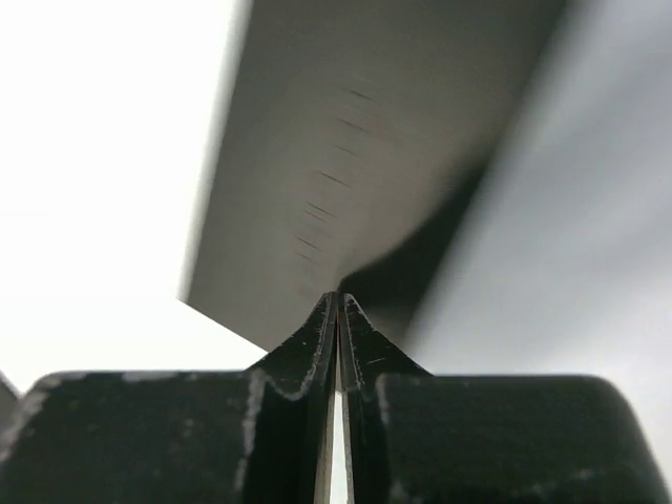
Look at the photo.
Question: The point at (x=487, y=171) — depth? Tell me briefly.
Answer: The point at (x=487, y=171) lies at roughly 118 millimeters from the camera.

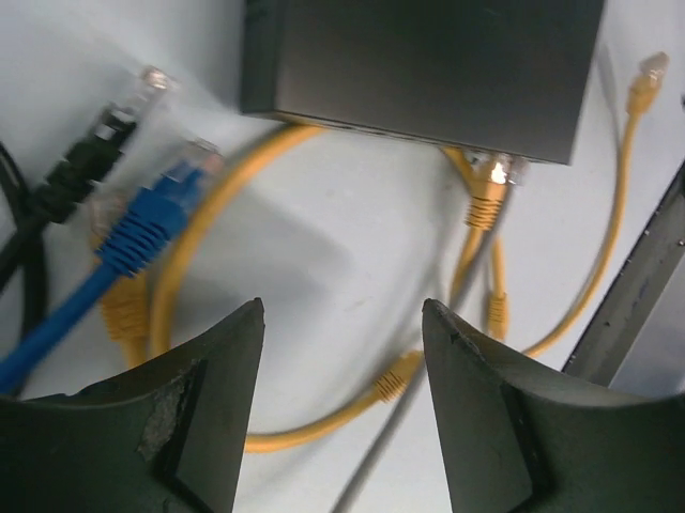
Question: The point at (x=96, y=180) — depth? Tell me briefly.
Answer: The point at (x=96, y=180) lies at roughly 102 millimeters from the camera.

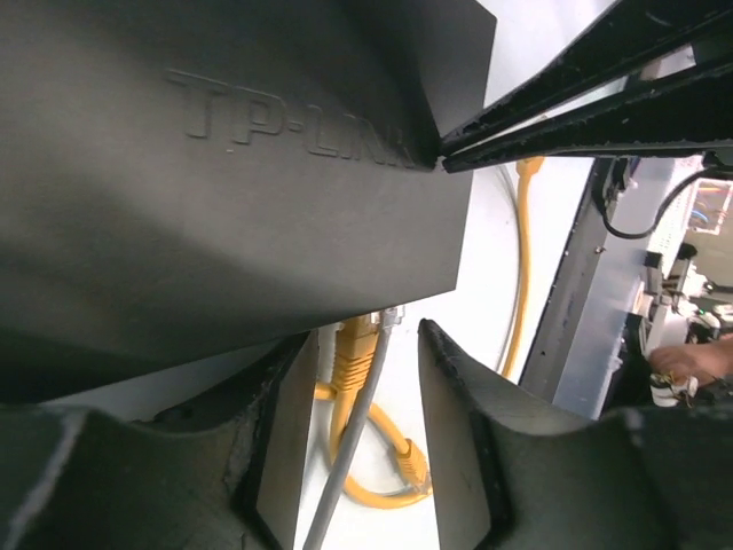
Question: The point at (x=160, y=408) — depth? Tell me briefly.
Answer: The point at (x=160, y=408) lies at roughly 114 millimeters from the camera.

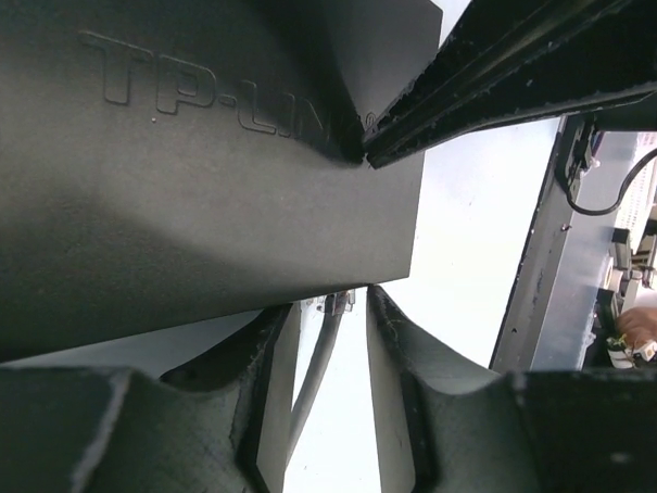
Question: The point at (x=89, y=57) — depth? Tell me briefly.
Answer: The point at (x=89, y=57) lies at roughly 71 millimeters from the camera.

